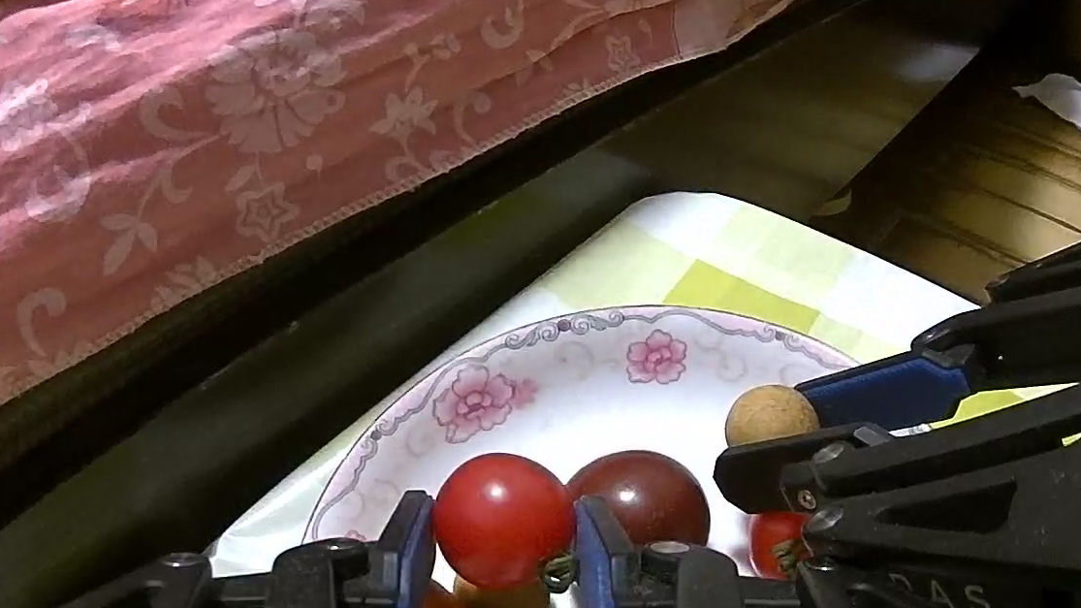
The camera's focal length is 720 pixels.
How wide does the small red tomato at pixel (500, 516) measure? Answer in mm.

27

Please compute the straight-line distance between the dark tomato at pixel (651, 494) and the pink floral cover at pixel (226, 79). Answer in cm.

16.5

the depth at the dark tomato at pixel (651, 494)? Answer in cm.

17.4

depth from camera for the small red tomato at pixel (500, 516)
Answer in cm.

13.7

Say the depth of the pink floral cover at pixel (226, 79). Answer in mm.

190

